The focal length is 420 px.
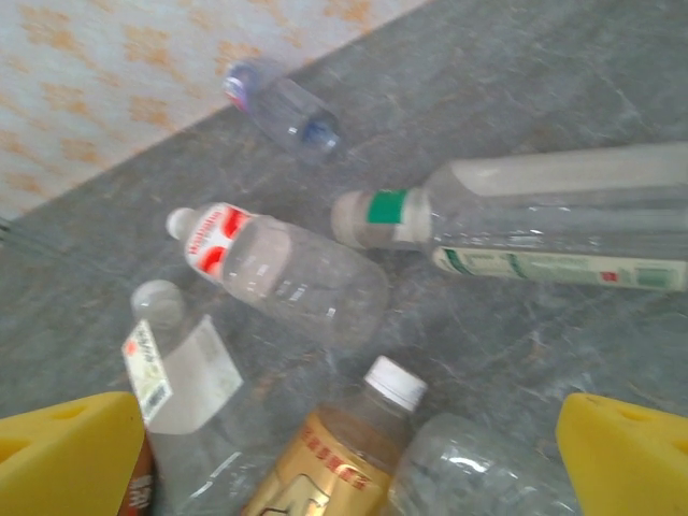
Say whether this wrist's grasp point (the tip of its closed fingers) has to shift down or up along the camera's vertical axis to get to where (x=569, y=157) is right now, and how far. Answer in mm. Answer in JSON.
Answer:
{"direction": "up", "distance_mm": 83}

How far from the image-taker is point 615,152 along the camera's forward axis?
0.20 m

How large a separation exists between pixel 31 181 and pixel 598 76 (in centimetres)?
73.9

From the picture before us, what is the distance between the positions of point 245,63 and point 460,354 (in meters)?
0.36

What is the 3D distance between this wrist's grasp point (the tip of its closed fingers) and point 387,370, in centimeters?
13.4

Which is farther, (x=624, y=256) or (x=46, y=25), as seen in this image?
(x=46, y=25)

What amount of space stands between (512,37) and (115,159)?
0.53 meters

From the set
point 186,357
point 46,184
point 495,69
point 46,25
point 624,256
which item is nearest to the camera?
point 624,256

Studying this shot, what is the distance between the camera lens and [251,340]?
1.109 feet

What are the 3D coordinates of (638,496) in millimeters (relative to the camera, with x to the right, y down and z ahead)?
(49, 40, 70)

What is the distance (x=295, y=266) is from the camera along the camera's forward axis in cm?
26.9

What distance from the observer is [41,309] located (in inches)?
20.69

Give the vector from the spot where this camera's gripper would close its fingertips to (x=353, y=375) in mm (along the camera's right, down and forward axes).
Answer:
(3, 46, 190)

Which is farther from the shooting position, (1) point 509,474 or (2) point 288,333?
(2) point 288,333

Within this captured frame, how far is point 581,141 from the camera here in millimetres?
273

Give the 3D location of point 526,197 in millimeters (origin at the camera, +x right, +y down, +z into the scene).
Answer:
(88, -28, 208)

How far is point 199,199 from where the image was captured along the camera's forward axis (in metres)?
0.45

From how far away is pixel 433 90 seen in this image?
0.35 m

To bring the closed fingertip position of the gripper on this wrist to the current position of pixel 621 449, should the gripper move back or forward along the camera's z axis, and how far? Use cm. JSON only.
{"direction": "back", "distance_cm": 2.0}

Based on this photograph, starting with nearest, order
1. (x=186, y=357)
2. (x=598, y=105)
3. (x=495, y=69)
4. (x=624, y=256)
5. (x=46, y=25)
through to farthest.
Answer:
(x=624, y=256), (x=598, y=105), (x=495, y=69), (x=186, y=357), (x=46, y=25)

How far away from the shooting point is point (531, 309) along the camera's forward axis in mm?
246

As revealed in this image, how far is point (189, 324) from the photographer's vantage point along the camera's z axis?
0.38 meters

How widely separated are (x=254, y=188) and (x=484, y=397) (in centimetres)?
28.6

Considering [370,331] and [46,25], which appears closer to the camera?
[370,331]

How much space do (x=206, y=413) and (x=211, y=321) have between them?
0.08 meters

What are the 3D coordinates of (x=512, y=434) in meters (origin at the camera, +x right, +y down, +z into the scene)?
(0.088, 0.097, 0.224)

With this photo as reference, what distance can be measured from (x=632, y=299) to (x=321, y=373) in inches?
7.67
